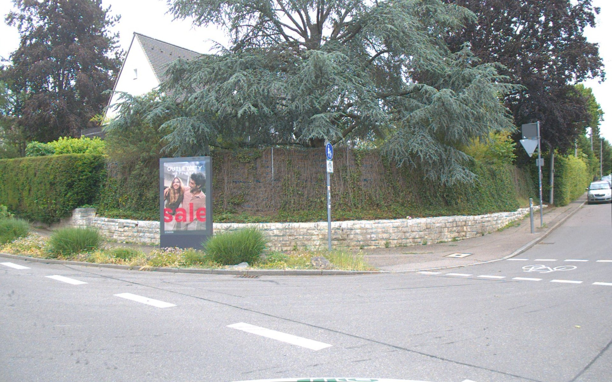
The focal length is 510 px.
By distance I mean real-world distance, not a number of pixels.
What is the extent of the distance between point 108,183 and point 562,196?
29.2 m

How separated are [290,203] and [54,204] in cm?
923

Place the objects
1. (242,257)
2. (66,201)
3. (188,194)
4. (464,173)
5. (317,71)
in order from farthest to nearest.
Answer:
(66,201), (464,173), (317,71), (188,194), (242,257)

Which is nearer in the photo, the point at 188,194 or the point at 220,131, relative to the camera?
the point at 188,194

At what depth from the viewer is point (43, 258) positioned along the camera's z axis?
12.9 metres

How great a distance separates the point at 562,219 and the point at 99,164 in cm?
2065

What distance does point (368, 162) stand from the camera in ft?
57.3

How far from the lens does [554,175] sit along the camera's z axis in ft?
115

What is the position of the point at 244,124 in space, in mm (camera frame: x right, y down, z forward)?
(-2461, -2260, 19121)

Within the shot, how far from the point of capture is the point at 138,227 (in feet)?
55.4

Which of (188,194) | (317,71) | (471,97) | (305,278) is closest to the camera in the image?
(305,278)

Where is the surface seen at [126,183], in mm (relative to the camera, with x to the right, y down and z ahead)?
(-6665, -155, 18598)

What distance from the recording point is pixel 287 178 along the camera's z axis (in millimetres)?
17058

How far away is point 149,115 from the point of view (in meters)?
16.6

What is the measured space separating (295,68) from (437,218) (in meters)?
6.61

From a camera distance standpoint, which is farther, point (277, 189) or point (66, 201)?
point (66, 201)

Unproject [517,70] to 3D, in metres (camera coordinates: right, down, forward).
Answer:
(11.49, -6.21, 28.61)

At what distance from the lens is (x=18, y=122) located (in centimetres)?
4424

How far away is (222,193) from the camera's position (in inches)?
679

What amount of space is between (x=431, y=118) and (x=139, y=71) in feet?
73.9

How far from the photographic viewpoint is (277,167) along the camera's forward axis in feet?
56.2

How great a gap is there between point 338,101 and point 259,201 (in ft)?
14.0

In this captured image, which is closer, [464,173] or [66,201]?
[464,173]
